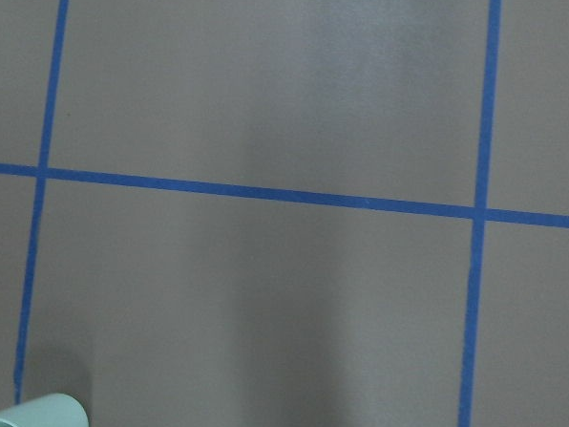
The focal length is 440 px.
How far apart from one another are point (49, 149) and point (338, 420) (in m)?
0.367

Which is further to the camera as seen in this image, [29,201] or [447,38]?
[29,201]

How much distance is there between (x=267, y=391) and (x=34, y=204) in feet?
0.925

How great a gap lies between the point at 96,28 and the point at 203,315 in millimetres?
291

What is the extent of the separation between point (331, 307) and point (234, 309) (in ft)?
0.287

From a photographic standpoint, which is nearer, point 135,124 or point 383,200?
point 383,200

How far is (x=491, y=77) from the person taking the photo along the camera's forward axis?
0.375 meters

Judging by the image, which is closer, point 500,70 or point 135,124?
point 500,70

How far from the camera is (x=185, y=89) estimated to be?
0.408m

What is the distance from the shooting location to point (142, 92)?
1.356 feet

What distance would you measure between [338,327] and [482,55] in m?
0.264

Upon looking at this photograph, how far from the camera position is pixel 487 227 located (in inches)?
14.64

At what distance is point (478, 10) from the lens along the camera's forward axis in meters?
0.377

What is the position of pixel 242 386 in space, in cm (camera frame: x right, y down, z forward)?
(-3.7, 15.5, 39.4)

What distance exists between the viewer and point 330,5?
1.290 feet

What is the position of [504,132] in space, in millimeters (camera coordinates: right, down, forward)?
(186, -69, 372)

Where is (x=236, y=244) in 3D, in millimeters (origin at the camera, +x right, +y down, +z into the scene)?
(-44, 28, 398)

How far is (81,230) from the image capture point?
16.43 inches

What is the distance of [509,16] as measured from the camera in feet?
1.226

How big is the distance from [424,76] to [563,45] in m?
0.117

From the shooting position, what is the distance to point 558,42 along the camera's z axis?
36.8 cm
